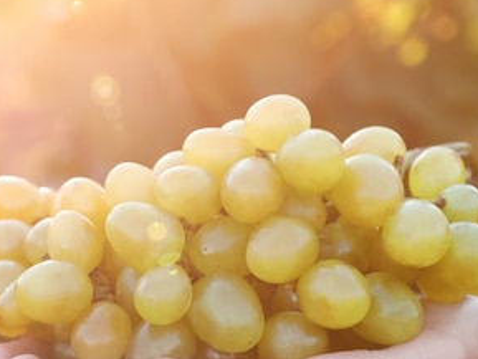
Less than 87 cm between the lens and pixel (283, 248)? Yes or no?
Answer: Yes.
